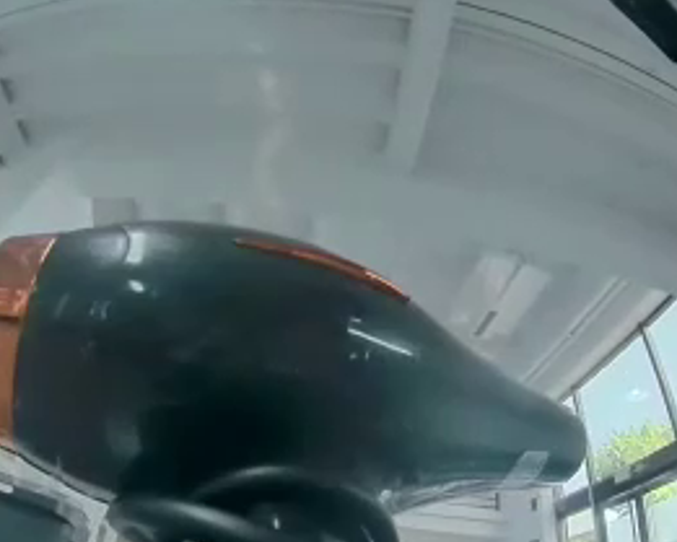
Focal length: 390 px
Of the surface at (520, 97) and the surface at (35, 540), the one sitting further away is the surface at (520, 97).
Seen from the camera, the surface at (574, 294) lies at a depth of 5.34 m.
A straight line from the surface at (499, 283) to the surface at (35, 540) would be 5.88 m long.
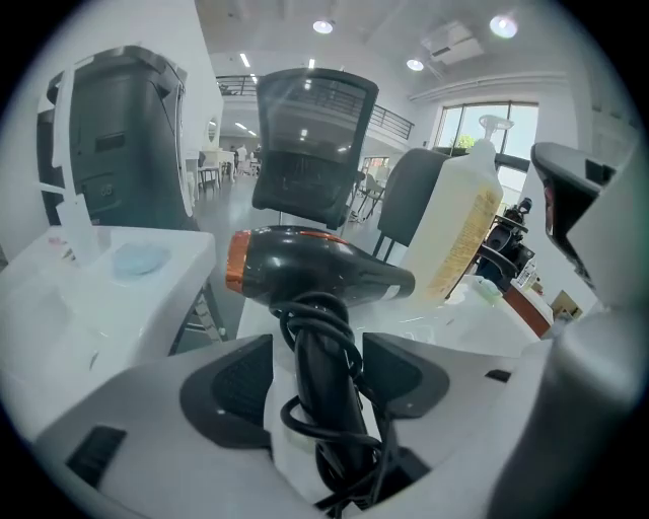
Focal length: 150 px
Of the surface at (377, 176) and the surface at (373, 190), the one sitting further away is the surface at (377, 176).
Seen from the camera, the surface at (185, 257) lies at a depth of 0.16 m.
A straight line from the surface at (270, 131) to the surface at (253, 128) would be 5.41 m long.
